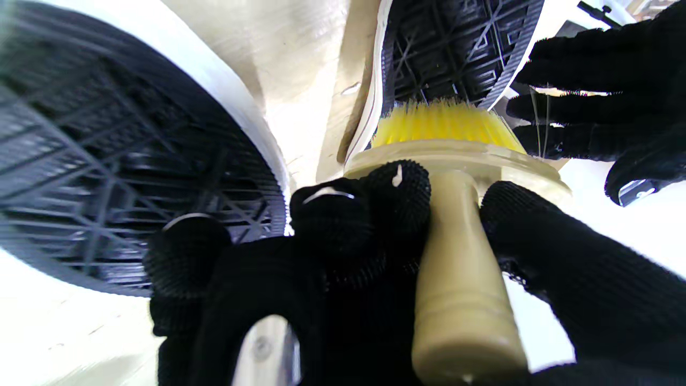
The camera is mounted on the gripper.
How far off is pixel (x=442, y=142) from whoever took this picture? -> 0.10 meters
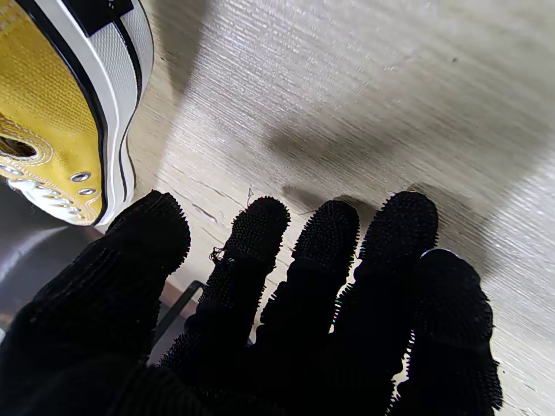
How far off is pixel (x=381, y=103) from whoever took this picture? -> 0.08 meters
